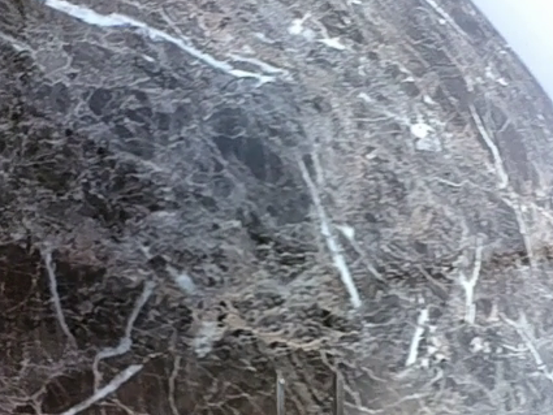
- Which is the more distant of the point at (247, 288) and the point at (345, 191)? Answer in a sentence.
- Out of the point at (247, 288) and the point at (345, 191), the one further from the camera is the point at (345, 191).
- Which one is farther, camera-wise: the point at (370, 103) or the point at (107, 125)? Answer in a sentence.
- Looking at the point at (370, 103) and the point at (107, 125), the one further back is the point at (370, 103).
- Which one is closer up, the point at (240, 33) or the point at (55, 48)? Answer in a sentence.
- Between the point at (240, 33) and the point at (55, 48), the one that comes first in depth is the point at (55, 48).
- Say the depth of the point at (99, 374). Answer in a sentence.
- The estimated depth of the point at (99, 374) from the camera is 156mm.
